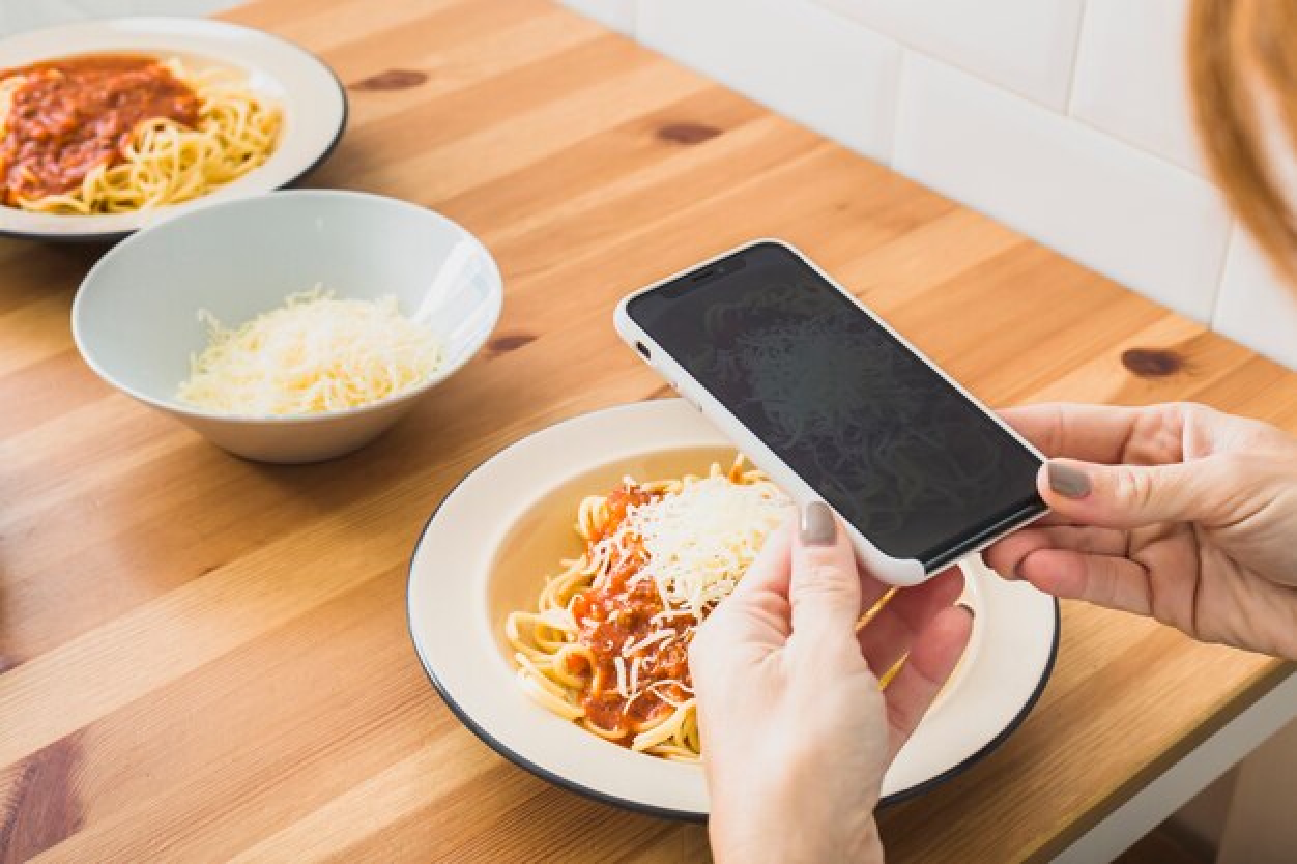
Determine the length of the white bowl at (260, 278). Answer in a sentence.
=> It's 17.6 centimeters long.
Not the length, the width: how wide is the white phone case at (767, 454)? Tell me briefly.
=> Probably around 6.2 centimeters.
How long would the smartphone at (836, 407) be if I held it up to a ruler? Tell me briefly.
=> Around 14.6 centimeters, longest side.
Does the smartphone at (836, 407) measure wider than 3 centimeters across?
=> Yep.
